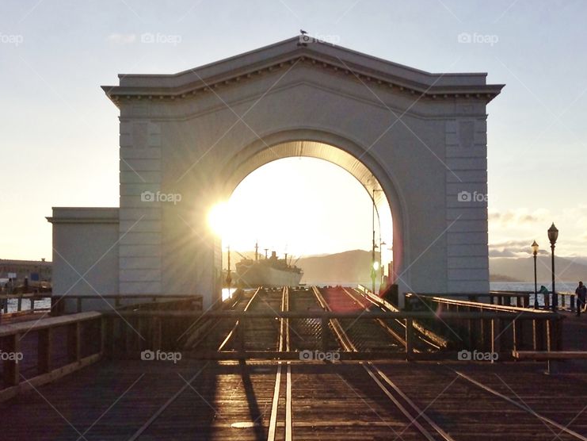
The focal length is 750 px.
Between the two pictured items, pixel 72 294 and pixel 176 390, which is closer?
pixel 176 390

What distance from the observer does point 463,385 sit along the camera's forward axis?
499 inches

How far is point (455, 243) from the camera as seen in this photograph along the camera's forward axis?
33.6m

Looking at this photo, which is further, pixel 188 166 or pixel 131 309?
pixel 188 166

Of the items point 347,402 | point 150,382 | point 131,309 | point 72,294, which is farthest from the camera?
point 72,294

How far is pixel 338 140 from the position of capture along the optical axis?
3466cm

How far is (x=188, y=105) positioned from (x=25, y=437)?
26688 mm

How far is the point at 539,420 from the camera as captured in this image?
960 cm

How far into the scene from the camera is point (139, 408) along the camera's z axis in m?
10.7

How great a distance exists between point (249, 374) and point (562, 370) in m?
6.06

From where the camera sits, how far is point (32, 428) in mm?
9326

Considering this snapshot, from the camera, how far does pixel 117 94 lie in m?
33.5

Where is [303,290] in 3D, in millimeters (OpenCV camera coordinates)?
(752, 5542, 58919)

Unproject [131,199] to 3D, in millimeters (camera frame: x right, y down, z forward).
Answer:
(-7224, -936, 33556)

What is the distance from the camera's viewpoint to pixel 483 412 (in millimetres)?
10179

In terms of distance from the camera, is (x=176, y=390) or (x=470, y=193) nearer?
(x=176, y=390)

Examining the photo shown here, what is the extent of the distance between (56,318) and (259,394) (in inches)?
167

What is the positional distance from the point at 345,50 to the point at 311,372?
22.3m

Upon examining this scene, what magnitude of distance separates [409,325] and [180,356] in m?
5.14

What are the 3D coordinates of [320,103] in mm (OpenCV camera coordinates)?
(1240, -5368, 34504)

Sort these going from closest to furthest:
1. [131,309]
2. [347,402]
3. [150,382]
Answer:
[347,402], [150,382], [131,309]

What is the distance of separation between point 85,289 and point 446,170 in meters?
17.1

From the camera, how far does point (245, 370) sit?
14.7 metres
